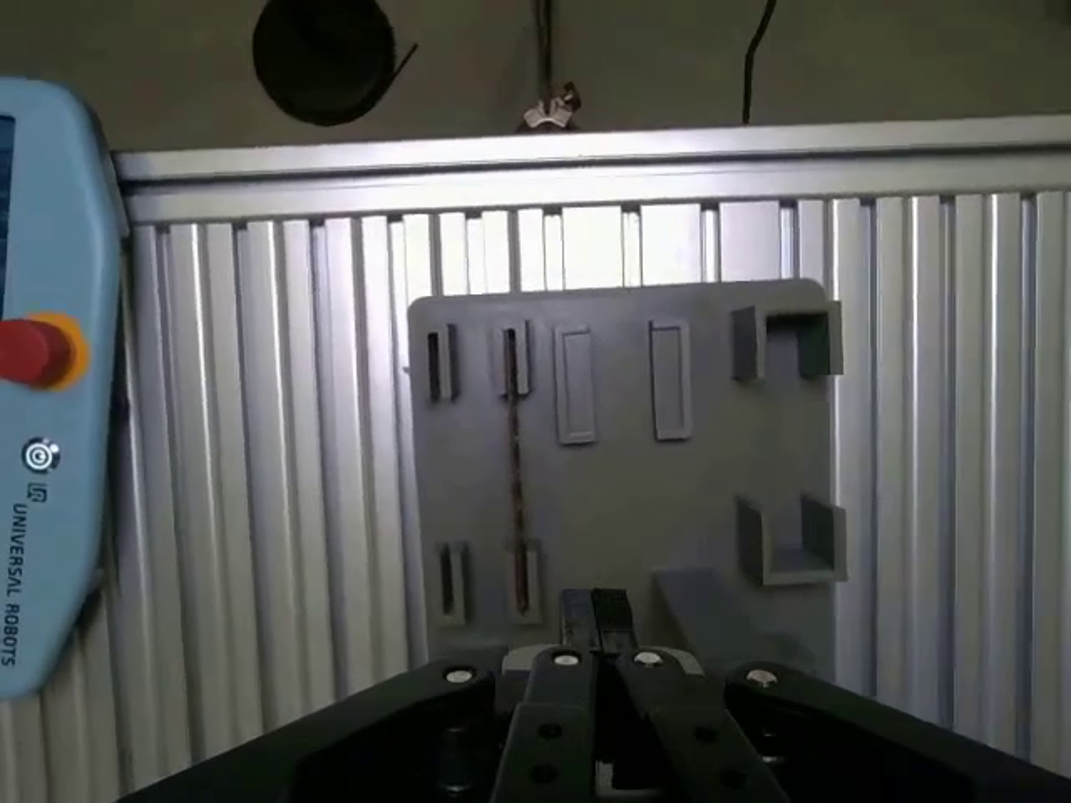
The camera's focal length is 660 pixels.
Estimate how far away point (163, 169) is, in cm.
33.1
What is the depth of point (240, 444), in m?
0.34
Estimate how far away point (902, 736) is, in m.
0.10
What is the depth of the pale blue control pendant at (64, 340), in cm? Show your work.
Actual span: about 26.4 cm
Edge pixels: (64, 87), (64, 644)
Span in the image = 644 - 87 = 557 px
Depth = focal length * actual span / span in the image = 660 * 26.4 / 557 = 31.3 cm
